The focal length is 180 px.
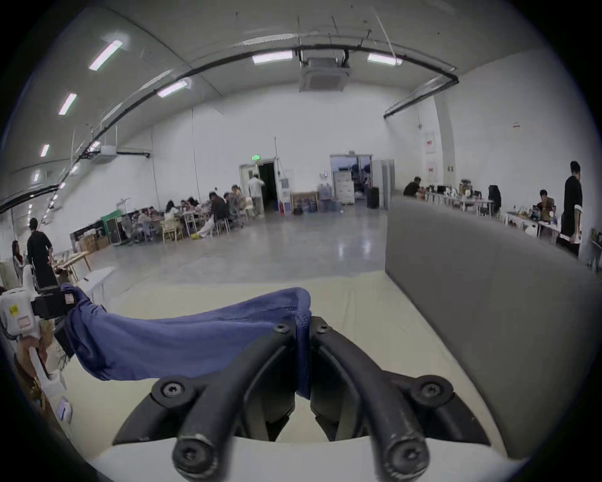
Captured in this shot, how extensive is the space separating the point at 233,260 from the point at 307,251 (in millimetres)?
1333

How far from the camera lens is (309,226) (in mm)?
4679

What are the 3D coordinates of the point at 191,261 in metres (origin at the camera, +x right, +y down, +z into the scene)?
(-2.147, 0.404, 3.044)

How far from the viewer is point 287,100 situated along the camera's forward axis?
5.393m

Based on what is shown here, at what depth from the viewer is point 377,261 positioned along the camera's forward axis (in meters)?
2.579

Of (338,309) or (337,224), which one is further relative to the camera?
(337,224)

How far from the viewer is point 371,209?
6.065 metres

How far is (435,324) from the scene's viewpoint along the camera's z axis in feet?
1.849

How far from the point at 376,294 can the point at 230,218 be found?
4.741 m

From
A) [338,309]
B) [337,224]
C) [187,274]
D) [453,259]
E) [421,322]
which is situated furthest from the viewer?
[337,224]

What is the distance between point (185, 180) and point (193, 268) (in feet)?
18.069

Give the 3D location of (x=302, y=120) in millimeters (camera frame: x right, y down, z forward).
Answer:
(39, -4505, 5696)

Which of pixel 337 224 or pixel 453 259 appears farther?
pixel 337 224

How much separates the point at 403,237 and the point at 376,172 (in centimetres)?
612.9

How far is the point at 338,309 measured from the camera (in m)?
0.837

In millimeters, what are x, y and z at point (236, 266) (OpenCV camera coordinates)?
(-1064, 422, 2783)

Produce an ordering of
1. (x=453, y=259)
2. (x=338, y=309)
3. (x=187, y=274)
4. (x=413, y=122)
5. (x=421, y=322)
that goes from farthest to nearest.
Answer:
(x=413, y=122), (x=187, y=274), (x=338, y=309), (x=421, y=322), (x=453, y=259)

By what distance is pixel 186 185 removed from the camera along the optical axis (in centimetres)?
632.9

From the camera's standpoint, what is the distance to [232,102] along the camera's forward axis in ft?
17.419

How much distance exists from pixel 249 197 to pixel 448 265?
676.2cm

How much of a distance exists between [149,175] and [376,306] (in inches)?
385.44

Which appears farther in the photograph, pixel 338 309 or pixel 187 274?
pixel 187 274

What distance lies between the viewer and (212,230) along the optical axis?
4673mm
